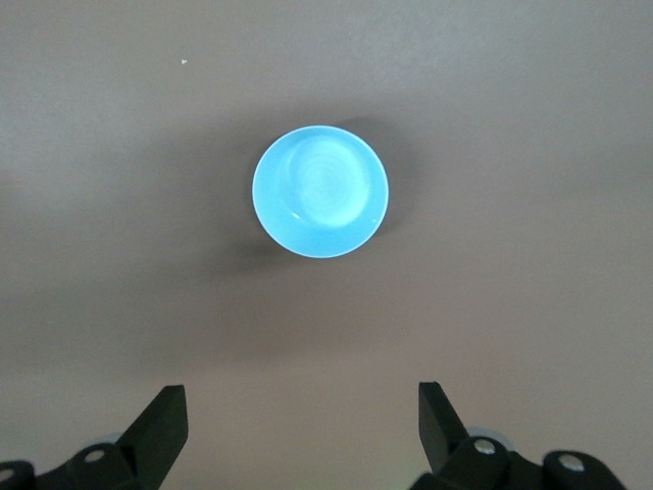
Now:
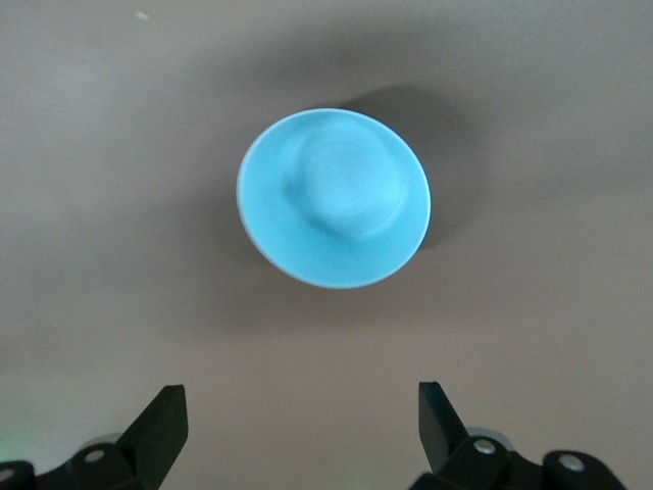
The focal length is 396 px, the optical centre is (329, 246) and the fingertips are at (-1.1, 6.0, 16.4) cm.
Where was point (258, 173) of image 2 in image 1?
[265, 174]
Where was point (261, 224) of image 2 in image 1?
[266, 212]
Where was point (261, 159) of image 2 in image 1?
[268, 165]
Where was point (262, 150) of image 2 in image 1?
[269, 158]
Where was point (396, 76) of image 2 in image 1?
[359, 110]
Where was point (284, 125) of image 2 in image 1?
[284, 139]
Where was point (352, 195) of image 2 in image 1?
[331, 194]
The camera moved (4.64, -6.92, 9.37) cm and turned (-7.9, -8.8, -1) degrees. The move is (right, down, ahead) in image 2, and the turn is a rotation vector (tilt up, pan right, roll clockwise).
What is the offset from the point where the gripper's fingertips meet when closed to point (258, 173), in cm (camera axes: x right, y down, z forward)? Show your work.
Match in image 1: (265, 174)
Lens distortion: small
Corrected for the turn = (265, 174) rotated by (7.9, 8.8, 1) degrees = (327, 116)
Disparity in x = 327 − 258 = 69 px
Pixels from centre = 327 − 329 = -2 px
Depth = (focal length × move right − pixels from centre × move ahead) / disparity = (396 × 4.64 − (-2) × 9.37) / 69 = (1837.44 − (-18.74)) / 69 = 1856.18 / 69 = 26.9 cm
Right of the camera = (x − centre x) × depth / focal length = (258 − 329) × 26.9 / 396 = -4.8 cm
Down from the camera = (y − centre y) × depth / focal length = (173 − 246) × 26.9 / 396 = -5.0 cm
Offset = (right, down, depth) − fingertips = (-4.8, -5.0, 26.9) − (-1.1, 6.0, 16.4) = (-3.7, -11.0, 10.5) cm
Would closing now pinch that exact spot? no
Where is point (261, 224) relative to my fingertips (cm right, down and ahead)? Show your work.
Match in image 1: (266, 212)
Lens distortion: small
Corrected for the turn = (266, 212) rotated by (7.9, 8.8, 1) degrees = (328, 156)
Disparity in y = 156 − 224 = -68 px
Pixels from centre = 156 − 246 = -90 px
Depth = (focal length × move down − pixels from centre × move ahead) / disparity = (396 × (-6.92) − (-90) × 9.37) / (-68) = (-2740.32 − (-843.3)) / (-68) = -1897.02 / (-68) = 27.9 cm
Right of the camera = (x − centre x) × depth / focal length = (261 − 329) × 27.9 / 396 = -4.8 cm
Down from the camera = (y − centre y) × depth / focal length = (224 − 246) × 27.9 / 396 = -1.5 cm
Offset = (right, down, depth) − fingertips = (-4.8, -1.5, 27.9) − (-1.1, 6.0, 16.4) = (-3.7, -7.5, 11.5) cm
Would closing now pinch that exact spot? no
